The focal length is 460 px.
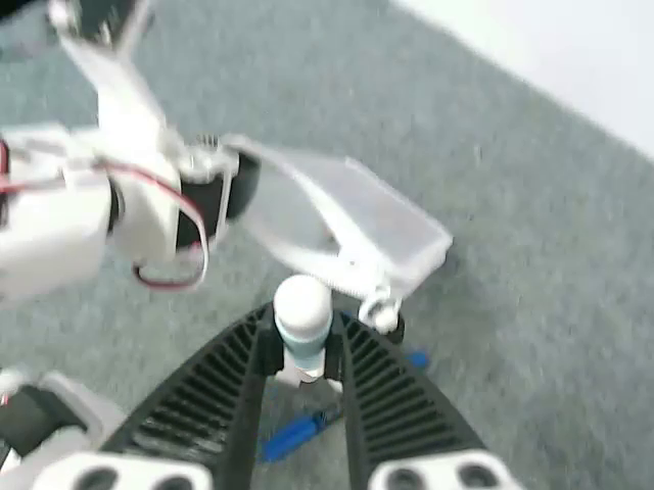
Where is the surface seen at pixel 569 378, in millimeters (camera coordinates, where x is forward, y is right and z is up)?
(421, 213, -121)

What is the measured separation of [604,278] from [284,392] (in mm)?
348

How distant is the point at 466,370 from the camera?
416 millimetres

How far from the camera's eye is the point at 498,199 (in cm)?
52.6

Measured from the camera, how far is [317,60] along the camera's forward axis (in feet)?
2.061

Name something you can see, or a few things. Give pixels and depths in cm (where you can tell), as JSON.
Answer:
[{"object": "teal band", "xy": [306, 347]}, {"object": "blue pen", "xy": [291, 438], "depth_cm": 34.8}]

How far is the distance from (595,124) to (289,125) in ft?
1.267

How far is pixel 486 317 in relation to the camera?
1.461 feet

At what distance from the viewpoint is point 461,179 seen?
1.767 ft

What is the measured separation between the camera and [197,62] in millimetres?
613

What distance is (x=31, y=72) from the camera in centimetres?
55.5

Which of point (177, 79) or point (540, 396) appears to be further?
point (177, 79)

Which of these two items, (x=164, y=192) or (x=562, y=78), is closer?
(x=164, y=192)

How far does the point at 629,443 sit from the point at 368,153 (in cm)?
38.6

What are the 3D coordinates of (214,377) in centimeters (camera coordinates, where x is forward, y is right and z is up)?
(10.0, -2.6, -2.8)

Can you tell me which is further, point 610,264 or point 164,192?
point 610,264

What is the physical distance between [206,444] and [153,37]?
67.4 centimetres

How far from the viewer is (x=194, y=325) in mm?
397
